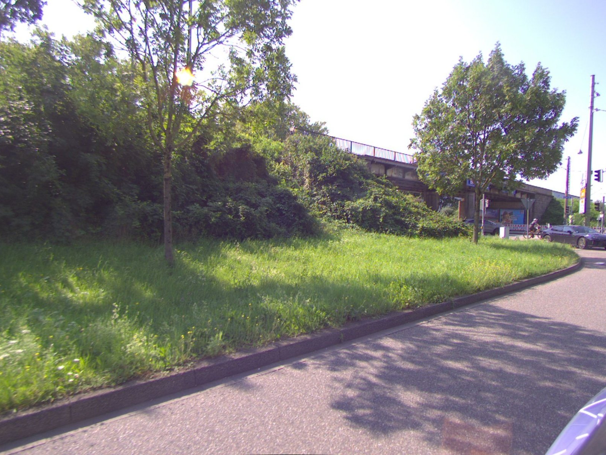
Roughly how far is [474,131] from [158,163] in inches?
529

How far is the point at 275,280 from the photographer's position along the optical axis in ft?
22.9

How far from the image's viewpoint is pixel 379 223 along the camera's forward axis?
17.5 metres

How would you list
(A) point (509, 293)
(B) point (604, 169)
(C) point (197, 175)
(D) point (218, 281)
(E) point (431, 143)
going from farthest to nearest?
(B) point (604, 169)
(E) point (431, 143)
(C) point (197, 175)
(A) point (509, 293)
(D) point (218, 281)

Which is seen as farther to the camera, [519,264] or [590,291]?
[519,264]

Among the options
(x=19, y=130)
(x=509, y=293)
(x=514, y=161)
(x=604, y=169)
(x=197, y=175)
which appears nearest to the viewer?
(x=509, y=293)

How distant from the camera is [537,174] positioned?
15838mm

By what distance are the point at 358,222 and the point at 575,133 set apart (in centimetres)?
918

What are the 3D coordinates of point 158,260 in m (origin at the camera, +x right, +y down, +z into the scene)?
(-3.00, 0.67, 7.73)

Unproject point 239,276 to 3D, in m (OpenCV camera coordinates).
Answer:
(-1.15, 0.86, 6.75)

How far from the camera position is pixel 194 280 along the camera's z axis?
6.54 metres

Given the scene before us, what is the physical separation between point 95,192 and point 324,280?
262 inches

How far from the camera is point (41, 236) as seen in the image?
8375mm

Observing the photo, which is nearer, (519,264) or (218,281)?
(218,281)

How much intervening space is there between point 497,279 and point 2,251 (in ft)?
33.6

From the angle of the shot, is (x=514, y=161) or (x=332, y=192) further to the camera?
(x=332, y=192)

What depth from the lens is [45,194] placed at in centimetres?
994

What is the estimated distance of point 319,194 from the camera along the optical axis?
1937 centimetres

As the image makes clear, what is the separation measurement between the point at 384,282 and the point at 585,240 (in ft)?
75.8

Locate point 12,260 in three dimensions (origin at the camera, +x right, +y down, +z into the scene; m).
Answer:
(-5.23, 0.58, 6.60)

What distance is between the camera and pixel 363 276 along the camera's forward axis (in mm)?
8047

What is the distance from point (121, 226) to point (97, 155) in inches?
73.8

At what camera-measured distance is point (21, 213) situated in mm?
8544
